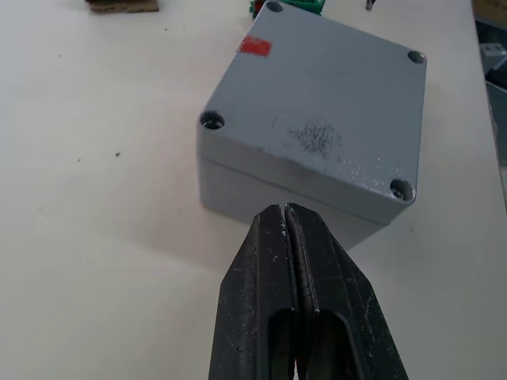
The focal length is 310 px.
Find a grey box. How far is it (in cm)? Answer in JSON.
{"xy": [310, 119], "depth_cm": 10.3}
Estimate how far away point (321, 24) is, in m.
0.131
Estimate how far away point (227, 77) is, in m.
0.108
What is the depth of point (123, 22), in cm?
19.4
